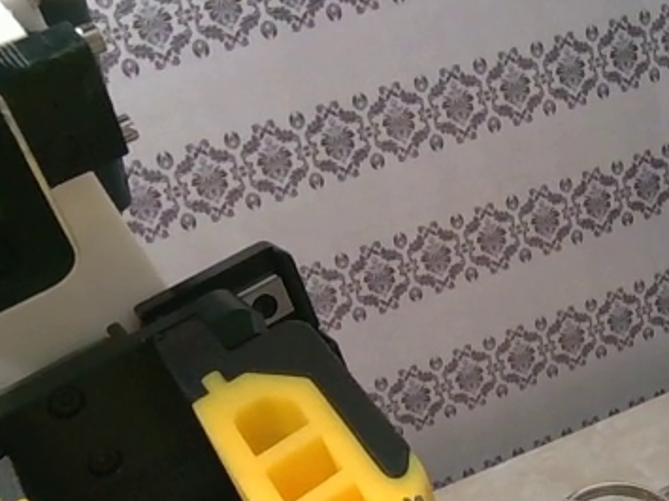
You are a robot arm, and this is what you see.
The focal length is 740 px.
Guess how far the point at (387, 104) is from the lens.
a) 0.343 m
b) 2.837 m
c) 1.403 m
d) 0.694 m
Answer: d)
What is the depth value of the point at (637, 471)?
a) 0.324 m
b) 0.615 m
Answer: b)
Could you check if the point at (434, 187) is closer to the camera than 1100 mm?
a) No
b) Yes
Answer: b)
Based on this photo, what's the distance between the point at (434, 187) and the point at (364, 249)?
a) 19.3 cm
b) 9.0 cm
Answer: b)
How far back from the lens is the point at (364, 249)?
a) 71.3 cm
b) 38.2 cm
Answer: a)
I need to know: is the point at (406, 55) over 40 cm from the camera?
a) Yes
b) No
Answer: a)
